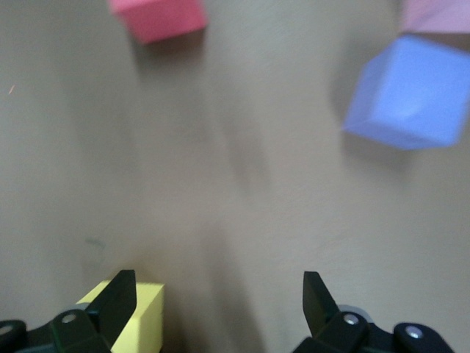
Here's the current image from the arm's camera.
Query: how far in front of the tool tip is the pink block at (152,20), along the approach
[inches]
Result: 3in
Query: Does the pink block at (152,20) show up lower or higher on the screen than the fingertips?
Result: Higher
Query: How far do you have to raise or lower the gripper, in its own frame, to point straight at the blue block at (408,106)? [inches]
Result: Up 4in
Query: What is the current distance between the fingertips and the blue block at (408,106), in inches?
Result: 7in
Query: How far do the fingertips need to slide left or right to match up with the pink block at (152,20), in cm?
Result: Left 6cm
